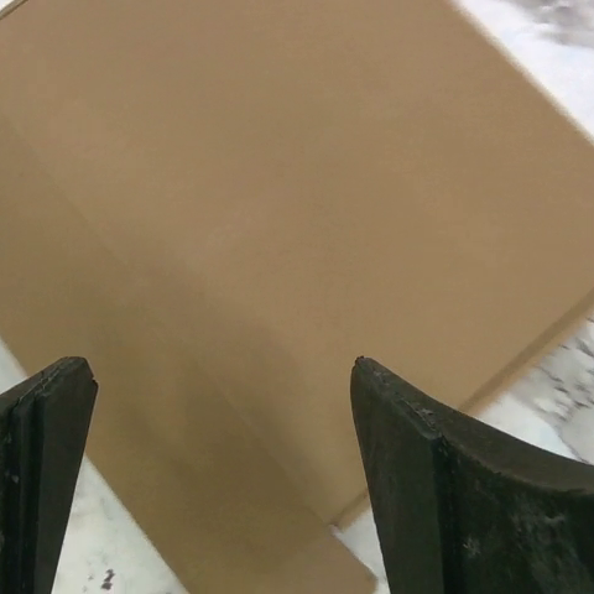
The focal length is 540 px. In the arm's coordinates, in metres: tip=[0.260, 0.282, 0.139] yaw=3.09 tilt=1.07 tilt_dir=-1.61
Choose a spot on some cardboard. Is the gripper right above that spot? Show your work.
Cardboard: at (240, 192)
Going straight down, the gripper lands at: (230, 380)
Offset right in the image ≈ 0.005 m
Offset up in the image ≈ 0.075 m
Image right, in the arm's axes = (cos(yaw), sin(yaw)) = (cos(3.09), sin(3.09)) = (-0.999, 0.052)
Image up, in the arm's axes = (-sin(yaw), cos(yaw)) = (-0.052, -0.999)
Move = offset right × image right + offset up × image up = 0.005 × (-0.999, 0.052) + 0.075 × (-0.052, -0.999) = (-0.009, -0.075) m
New position = tip + move = (0.260, 0.282) + (-0.009, -0.075) = (0.251, 0.207) m
Length of the move = √((-0.009)² + (-0.075)²) = 0.076 m
Lined up (within 0.02 m)? 0.076 ≥ 0.02, so no
